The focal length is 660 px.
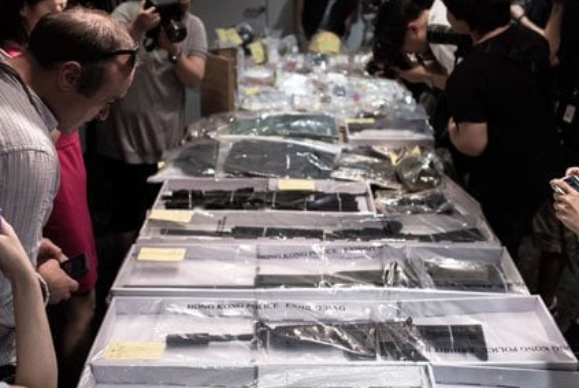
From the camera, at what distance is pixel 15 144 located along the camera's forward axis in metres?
1.25

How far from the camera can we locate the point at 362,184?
2.43m

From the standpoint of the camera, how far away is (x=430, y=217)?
223 cm

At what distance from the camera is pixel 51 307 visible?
211 cm

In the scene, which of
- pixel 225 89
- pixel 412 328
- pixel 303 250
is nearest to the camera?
pixel 412 328

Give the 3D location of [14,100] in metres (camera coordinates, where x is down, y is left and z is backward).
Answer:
(-0.18, 0.54, -1.32)

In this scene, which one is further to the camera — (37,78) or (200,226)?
(200,226)

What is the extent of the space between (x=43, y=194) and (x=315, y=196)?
1.15 meters

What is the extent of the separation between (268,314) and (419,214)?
765 mm

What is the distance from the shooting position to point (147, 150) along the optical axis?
2.90 metres

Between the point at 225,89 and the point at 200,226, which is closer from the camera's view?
the point at 200,226

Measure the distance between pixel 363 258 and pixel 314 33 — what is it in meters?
3.61

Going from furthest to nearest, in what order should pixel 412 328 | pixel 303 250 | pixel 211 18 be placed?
pixel 211 18
pixel 303 250
pixel 412 328

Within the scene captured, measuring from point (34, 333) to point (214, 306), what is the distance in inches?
26.3

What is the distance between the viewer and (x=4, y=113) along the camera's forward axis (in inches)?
50.4

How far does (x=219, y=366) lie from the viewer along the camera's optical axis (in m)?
1.46

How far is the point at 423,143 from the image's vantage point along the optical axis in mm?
2891

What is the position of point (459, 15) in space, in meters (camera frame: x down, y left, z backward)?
(-0.62, -0.60, -2.29)

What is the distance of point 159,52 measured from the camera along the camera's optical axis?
281cm

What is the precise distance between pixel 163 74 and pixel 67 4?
0.66 m

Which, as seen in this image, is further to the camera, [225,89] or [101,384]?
[225,89]

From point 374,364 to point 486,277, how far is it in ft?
1.83

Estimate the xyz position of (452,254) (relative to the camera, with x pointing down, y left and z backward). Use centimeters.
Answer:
(18, -49, -197)
